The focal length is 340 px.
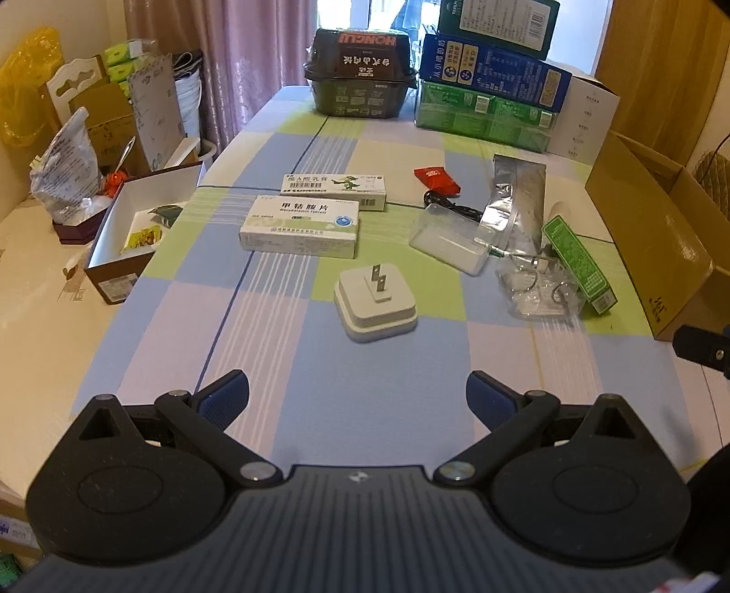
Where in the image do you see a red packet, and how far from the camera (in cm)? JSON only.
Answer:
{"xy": [436, 178], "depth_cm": 43.6}

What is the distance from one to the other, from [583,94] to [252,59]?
1438 millimetres

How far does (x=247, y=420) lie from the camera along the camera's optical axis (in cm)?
23.4

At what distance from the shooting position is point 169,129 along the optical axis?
42.28 inches

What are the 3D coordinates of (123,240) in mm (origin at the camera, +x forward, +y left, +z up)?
(711, 597, 128)

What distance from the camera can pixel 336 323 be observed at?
0.299 m

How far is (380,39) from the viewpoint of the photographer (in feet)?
1.532

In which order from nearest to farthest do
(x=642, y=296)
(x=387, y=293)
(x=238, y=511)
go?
1. (x=238, y=511)
2. (x=387, y=293)
3. (x=642, y=296)

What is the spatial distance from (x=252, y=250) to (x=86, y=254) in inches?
27.65

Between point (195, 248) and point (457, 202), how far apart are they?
33.4 centimetres

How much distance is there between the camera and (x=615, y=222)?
0.411 m

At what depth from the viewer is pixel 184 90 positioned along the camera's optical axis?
3.676 ft

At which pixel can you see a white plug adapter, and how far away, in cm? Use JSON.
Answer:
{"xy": [375, 304], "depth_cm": 27.8}

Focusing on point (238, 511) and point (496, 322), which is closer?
point (238, 511)

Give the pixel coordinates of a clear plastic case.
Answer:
(450,238)

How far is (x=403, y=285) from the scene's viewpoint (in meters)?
0.295

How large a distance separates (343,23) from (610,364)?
185.4 cm

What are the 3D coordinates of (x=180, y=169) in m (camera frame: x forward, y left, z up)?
(0.754, 0.459, 0.315)

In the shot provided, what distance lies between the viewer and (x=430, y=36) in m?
0.445

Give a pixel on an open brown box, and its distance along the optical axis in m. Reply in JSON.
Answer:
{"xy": [137, 228], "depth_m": 0.749}

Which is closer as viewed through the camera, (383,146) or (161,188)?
(383,146)
